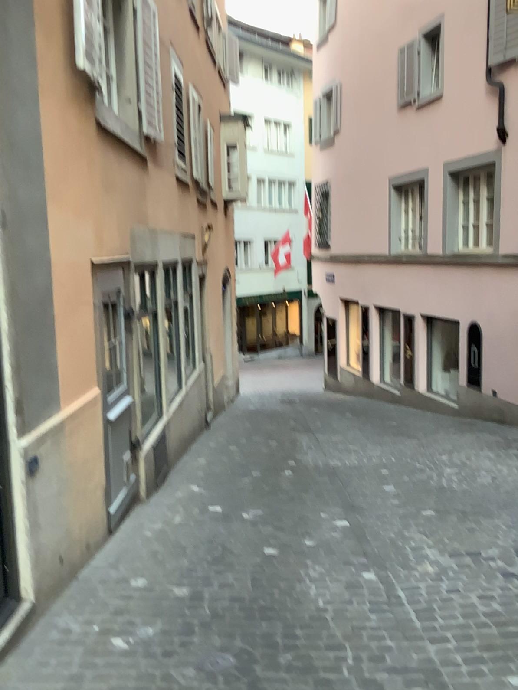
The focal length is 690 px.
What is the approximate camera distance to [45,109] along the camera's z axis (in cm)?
391

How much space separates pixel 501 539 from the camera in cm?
477

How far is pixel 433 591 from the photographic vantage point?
3957 mm

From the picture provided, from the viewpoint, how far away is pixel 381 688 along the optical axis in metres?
2.92

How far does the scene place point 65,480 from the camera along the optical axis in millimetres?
4101

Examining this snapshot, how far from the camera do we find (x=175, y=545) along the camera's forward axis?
15.6 feet

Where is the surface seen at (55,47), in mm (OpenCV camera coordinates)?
(-1208, -1765, 4125)

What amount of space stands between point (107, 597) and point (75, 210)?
7.67 feet

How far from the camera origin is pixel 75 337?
14.2ft

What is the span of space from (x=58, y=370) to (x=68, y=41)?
2054mm

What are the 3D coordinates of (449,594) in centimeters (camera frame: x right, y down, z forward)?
(108, 141, 390)

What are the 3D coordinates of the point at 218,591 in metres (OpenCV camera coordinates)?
(-0.23, 1.42, 3.98)

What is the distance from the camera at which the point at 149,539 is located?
192 inches

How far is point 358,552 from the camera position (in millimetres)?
4633

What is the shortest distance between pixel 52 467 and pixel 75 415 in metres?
0.45

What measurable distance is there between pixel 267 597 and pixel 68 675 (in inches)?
49.2

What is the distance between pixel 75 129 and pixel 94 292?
1.10 m
